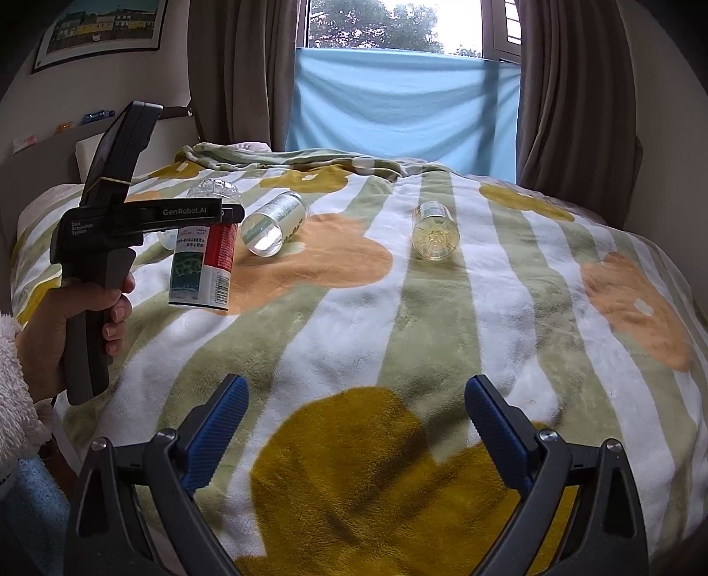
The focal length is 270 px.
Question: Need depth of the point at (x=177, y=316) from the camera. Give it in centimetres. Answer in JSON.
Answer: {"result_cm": 22.9}

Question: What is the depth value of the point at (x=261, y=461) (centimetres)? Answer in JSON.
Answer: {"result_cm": 13.2}

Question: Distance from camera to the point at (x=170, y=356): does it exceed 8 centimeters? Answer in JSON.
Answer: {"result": true}

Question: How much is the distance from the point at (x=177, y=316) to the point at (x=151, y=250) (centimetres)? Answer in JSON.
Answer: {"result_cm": 22.4}

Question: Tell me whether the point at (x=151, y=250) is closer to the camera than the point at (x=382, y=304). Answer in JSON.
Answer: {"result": false}

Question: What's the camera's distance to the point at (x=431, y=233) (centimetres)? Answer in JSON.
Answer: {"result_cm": 31.7}

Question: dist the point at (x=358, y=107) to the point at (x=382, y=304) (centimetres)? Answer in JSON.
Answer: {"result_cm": 115.6}

